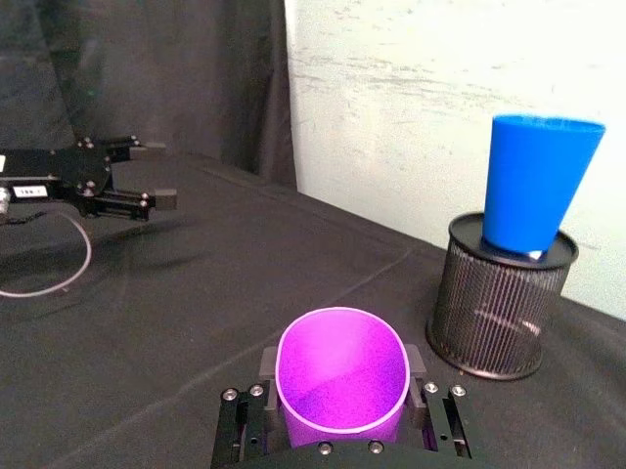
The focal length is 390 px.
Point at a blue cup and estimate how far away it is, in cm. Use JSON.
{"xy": [540, 156], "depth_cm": 22.1}
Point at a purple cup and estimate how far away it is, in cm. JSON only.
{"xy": [342, 362], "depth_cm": 17.2}
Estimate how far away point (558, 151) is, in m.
0.216
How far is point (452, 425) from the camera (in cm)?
13.3
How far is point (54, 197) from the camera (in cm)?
32.1
